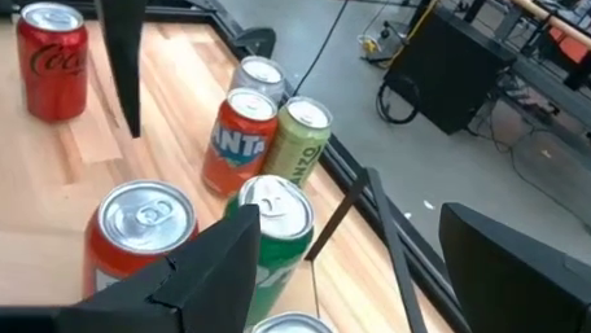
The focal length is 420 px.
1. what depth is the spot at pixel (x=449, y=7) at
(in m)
3.14 m
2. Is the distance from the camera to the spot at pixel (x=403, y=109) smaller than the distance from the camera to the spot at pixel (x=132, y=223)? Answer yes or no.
No
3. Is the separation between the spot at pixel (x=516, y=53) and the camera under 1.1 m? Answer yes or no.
No
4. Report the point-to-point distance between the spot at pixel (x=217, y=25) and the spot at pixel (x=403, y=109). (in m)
1.92 m
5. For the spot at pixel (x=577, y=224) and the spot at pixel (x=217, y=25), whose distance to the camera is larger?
The spot at pixel (x=577, y=224)
